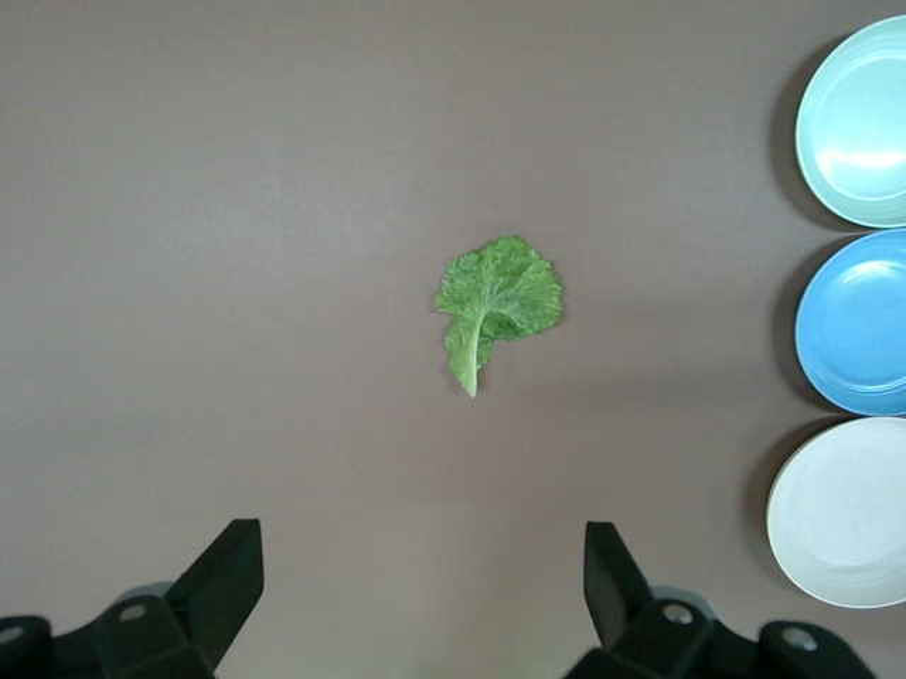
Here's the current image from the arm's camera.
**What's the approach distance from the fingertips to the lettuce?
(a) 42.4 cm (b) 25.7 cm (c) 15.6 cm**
a

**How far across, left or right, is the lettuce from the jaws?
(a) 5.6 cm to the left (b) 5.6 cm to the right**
b

